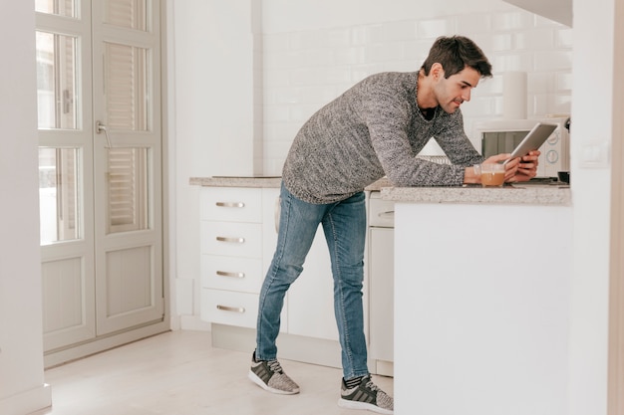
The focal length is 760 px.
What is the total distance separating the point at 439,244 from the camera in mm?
2162

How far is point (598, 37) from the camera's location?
1935 mm

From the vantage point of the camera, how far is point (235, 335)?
4.08m

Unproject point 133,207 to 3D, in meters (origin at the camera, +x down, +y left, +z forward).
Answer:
(0.00, 1.03, 4.40)

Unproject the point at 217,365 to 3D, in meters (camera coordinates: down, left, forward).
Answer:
(0.78, 0.47, 3.78)

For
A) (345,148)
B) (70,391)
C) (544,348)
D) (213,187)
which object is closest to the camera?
(544,348)

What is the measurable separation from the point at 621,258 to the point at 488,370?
1.53ft

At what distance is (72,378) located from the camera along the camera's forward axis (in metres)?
3.61

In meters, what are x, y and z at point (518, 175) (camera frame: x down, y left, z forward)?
(-0.10, -0.63, 2.33)

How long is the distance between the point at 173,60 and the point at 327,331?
1.94m

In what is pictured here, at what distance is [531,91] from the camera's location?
3.65 meters

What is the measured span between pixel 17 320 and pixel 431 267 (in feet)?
5.70

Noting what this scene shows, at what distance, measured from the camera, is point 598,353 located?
1.95 m

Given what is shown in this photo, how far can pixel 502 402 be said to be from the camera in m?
2.10

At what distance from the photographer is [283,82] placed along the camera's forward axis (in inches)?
174

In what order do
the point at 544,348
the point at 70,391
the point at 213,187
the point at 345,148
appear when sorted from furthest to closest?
the point at 213,187
the point at 70,391
the point at 345,148
the point at 544,348

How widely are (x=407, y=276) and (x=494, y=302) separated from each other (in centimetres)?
26

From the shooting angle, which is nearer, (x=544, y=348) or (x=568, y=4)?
(x=544, y=348)

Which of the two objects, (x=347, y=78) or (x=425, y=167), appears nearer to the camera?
(x=425, y=167)

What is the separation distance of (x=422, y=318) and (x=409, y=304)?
0.18ft

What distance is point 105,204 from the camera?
4.17 metres

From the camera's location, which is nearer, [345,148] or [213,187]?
[345,148]

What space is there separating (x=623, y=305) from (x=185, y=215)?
9.94ft
